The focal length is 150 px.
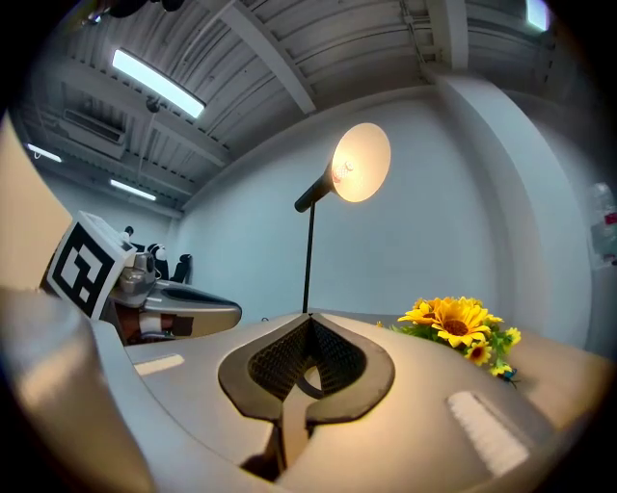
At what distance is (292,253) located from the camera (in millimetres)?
1166

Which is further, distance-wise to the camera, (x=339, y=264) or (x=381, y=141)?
(x=339, y=264)

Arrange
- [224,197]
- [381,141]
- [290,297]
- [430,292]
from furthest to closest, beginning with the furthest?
[224,197] > [290,297] > [430,292] > [381,141]

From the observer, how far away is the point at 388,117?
3.350ft

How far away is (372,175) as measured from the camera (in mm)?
283

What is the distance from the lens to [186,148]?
6.701ft

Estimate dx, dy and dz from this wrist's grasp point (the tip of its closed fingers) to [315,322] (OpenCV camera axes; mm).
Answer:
(11, 3, -11)

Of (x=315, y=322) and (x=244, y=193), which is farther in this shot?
(x=244, y=193)

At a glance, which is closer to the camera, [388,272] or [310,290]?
[388,272]

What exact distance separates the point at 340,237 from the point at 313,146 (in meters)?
1.046

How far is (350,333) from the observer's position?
0.247 feet

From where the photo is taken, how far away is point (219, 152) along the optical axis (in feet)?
6.904

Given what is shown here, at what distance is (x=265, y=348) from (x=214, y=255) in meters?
2.193

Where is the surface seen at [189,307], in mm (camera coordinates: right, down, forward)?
(-107, 58, 102)

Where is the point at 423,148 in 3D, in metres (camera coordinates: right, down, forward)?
(0.864, -0.716, 0.818)

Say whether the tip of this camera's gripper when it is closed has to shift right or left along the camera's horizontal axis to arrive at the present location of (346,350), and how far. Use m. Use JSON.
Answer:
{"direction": "right", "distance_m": 0.027}

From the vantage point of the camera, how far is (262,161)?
173.2 centimetres

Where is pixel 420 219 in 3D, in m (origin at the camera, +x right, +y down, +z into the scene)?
(0.673, -0.145, 0.751)

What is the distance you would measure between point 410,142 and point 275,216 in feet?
4.395

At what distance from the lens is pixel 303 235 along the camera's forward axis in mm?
1153

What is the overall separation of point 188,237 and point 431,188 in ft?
12.676

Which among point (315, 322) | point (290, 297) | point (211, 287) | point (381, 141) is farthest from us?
point (211, 287)

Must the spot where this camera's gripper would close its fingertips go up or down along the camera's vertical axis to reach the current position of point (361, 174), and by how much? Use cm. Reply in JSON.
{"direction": "up", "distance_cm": 19.4}

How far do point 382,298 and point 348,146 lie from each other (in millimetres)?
802

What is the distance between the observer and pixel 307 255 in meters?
0.387

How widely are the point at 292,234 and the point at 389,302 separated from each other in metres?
0.868

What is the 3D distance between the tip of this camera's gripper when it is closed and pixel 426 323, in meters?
0.192
